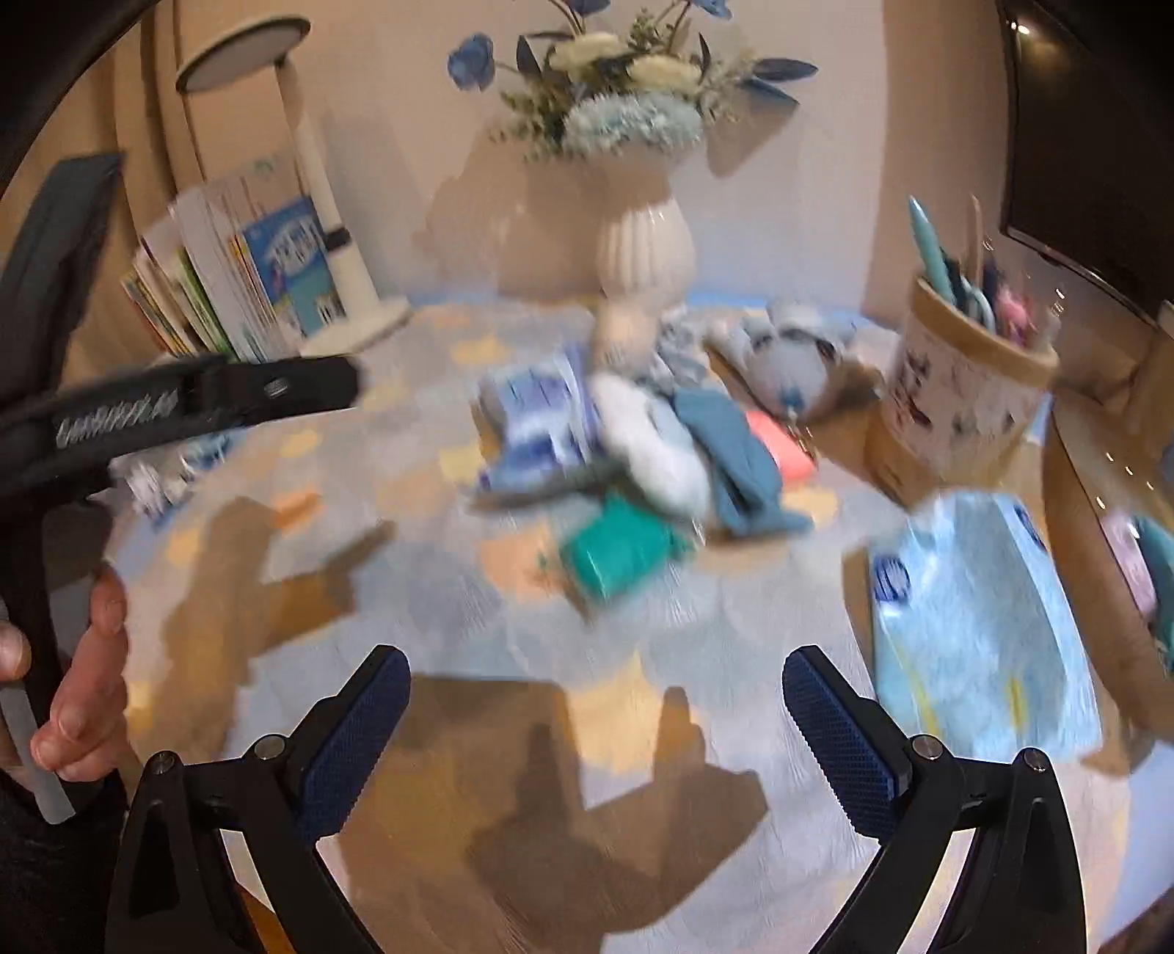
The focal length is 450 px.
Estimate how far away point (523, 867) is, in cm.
13.2
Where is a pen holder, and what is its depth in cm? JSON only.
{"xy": [961, 397], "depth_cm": 15.6}
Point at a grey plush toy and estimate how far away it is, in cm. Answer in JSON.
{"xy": [795, 360], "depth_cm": 24.6}
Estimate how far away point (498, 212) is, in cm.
41.7
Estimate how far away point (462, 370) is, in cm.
35.9
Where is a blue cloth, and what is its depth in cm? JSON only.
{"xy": [737, 461], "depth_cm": 19.5}
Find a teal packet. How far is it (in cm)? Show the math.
Position in the image: (617, 554)
Edge pixels: (585, 524), (644, 581)
Apparent size = sqrt((644 - 585)**2 + (581 - 524)**2) = 82 px
Actual size ~ 3.6 cm
Distance from the camera = focal length * actual size / apparent size = 450 * 3.6 / 82 = 19.8 cm
